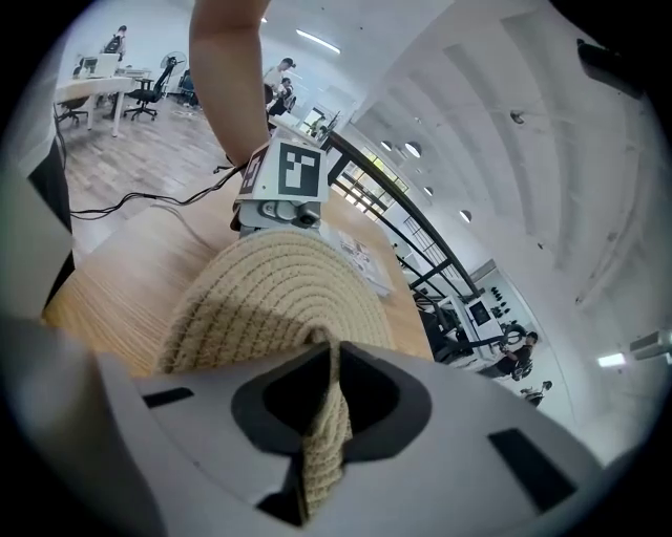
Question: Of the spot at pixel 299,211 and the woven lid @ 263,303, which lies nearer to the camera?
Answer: woven lid @ 263,303

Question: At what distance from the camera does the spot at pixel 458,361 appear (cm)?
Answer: 112.7

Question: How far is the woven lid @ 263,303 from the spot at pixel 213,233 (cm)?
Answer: 23.3

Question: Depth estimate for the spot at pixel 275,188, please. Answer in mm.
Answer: 145

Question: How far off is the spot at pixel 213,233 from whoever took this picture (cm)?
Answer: 23.7

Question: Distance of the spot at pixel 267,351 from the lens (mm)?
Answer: 90

